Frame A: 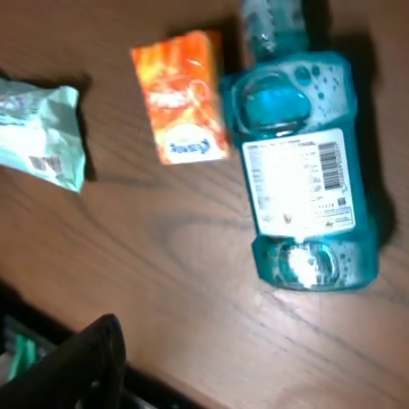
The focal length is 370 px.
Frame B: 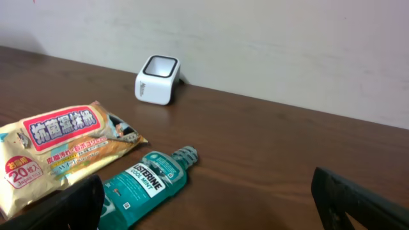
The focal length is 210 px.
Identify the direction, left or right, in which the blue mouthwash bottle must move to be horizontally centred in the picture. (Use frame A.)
left
